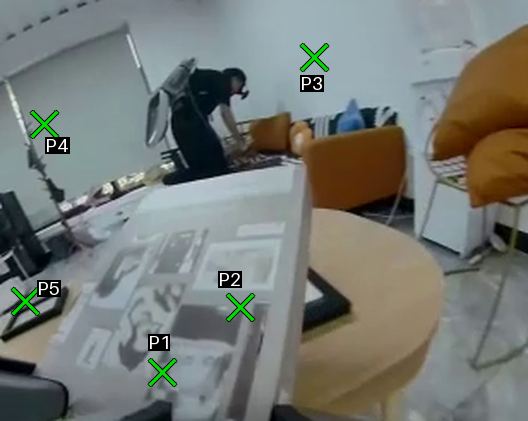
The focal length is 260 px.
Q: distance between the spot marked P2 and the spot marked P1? 47 mm
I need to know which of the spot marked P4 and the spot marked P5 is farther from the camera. the spot marked P4
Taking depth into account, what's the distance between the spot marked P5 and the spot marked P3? 3311 mm
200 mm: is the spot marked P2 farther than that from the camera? no
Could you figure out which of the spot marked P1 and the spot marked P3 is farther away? the spot marked P3
